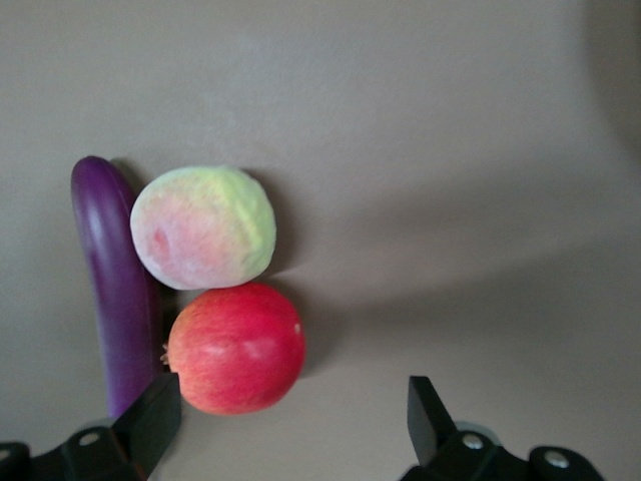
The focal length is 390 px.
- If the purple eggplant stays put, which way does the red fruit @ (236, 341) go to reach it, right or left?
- left
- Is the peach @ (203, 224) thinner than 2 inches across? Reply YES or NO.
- NO
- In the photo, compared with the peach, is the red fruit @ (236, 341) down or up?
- down
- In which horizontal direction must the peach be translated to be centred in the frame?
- right
